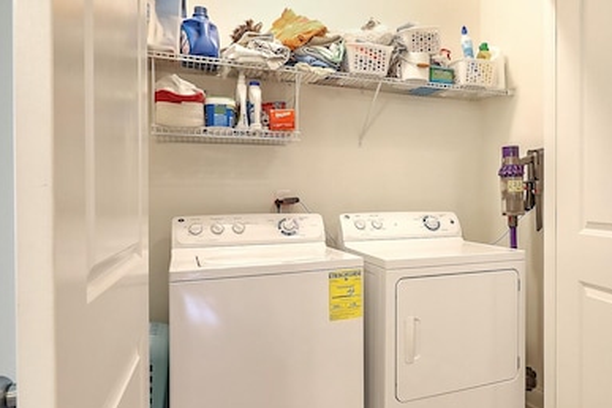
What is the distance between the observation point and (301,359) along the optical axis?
1.57m

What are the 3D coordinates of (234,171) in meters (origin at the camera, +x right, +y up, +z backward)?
(-0.33, 0.16, -2.18)

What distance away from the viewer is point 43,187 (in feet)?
1.35

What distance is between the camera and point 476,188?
2533mm

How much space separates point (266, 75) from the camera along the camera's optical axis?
201cm

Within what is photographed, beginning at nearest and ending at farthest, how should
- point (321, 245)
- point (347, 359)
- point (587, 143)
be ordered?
point (587, 143), point (347, 359), point (321, 245)

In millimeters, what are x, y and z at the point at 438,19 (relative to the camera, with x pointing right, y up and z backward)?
(850, 1169, -2477)

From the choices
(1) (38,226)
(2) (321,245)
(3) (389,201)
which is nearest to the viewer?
(1) (38,226)

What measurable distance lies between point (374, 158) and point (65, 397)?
2061 millimetres

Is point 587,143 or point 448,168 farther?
point 448,168

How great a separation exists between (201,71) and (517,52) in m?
1.71

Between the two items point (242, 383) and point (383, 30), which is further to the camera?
point (383, 30)

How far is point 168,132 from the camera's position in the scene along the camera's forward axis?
1.87m

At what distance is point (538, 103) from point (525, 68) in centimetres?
23

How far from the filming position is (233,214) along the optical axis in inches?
83.4

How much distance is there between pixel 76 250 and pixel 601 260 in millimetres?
1525

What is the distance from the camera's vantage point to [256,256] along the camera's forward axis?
181 cm

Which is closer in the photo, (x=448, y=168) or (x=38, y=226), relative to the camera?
(x=38, y=226)

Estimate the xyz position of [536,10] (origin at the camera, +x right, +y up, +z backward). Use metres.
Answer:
(1.26, 1.06, -2.04)

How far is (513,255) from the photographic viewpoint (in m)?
1.72

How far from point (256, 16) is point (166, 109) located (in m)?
0.79

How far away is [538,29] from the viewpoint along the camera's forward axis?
2.02 meters

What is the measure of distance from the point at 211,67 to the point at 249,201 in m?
0.66
